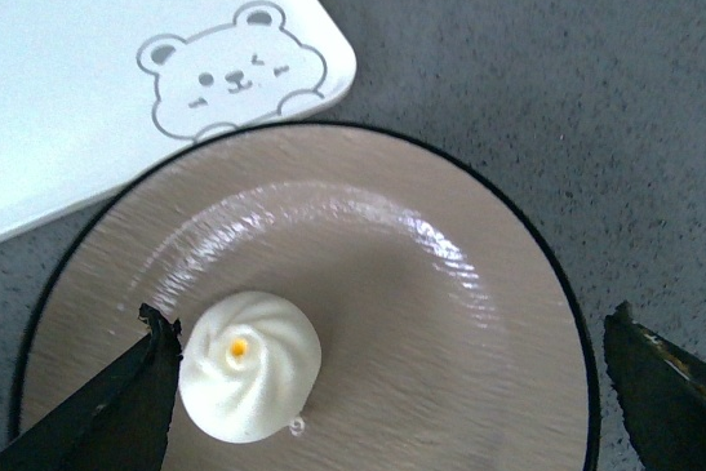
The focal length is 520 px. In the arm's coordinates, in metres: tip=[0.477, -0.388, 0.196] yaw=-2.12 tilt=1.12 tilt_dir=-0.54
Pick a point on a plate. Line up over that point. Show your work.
Plate: pixel (451, 413)
Going straight down, the gripper lands at: (356, 450)
Gap right in the picture ≈ 0.037 m
Gap up in the picture ≈ 0.014 m
Picture right, in the arm's axes = (cos(yaw), sin(yaw)) = (cos(-2.12), sin(-2.12)) = (-0.522, -0.853)
Picture up, in the arm's axes = (-sin(yaw), cos(yaw)) = (0.853, -0.522)
Move = gap right × picture right + gap up × picture up = 0.037 × (-0.522, -0.853) + 0.014 × (0.853, -0.522) = (-0.007, -0.039) m
Target = tip + move = (0.477, -0.388) + (-0.007, -0.039) = (0.470, -0.427) m
Length of the move = √((-0.007)² + (-0.039)²) = 0.040 m
Already lined up (within 0.02 m)? 0.040 ≥ 0.02, so no
